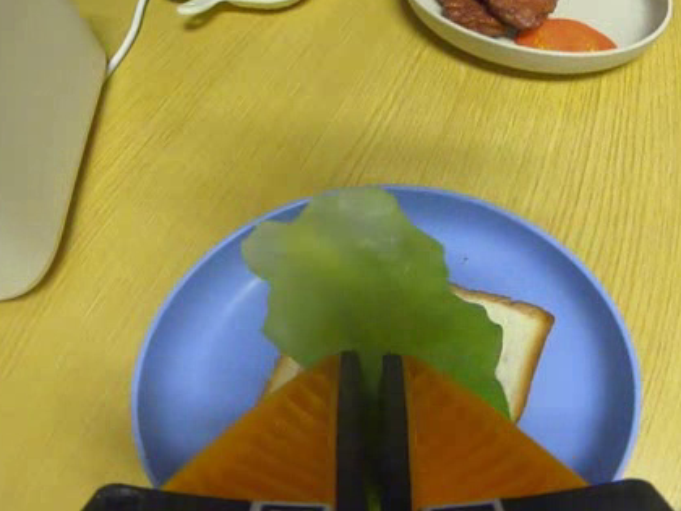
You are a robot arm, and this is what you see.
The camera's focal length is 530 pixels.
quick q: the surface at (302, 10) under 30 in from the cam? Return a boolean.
True

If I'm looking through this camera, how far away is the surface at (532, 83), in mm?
289 mm, roughly.

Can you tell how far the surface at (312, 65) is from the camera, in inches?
Looks like 12.4 in.

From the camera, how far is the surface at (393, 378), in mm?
Roughly 136 mm.

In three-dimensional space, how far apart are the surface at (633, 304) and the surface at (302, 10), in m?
I get 0.311 m.

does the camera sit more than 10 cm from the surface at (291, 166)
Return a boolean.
True

